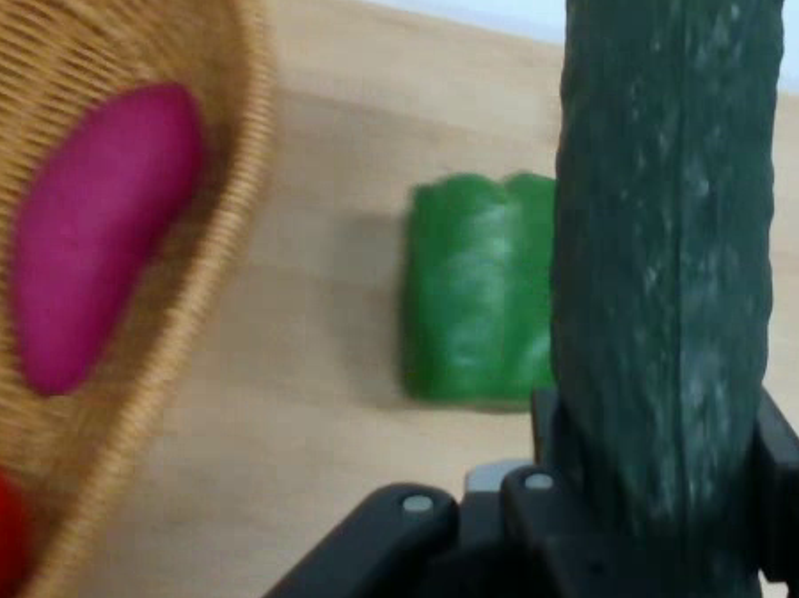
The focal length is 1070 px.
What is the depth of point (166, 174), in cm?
37.5
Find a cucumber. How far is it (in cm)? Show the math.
Pixel: (675, 197)
Edge pixels: (554, 244), (767, 254)
Apparent span = sqrt((767 - 554)^2 + (254 - 244)^2) = 213 px
Actual span ≈ 3.3 cm
Depth = focal length * actual span / apparent span = 1070 * 3.3 / 213 = 16.6 cm
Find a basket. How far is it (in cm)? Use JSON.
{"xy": [174, 4], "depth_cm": 41.2}
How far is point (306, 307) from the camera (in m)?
0.411
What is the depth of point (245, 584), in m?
0.383
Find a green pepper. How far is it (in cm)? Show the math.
Pixel: (478, 291)
Edge pixels: (473, 405), (478, 174)
Apparent span = sqrt((478 - 473)^2 + (405 - 174)^2) = 231 px
Actual span ≈ 7.8 cm
Depth = focal length * actual span / apparent span = 1070 * 7.8 / 231 = 36.1 cm
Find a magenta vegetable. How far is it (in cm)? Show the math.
Pixel: (96, 235)
Edge pixels: (18, 352), (174, 83)
Apparent span = sqrt((174 - 18)^2 + (352 - 83)^2) = 311 px
Actual span ≈ 10.8 cm
Depth = focal length * actual span / apparent span = 1070 * 10.8 / 311 = 37.2 cm
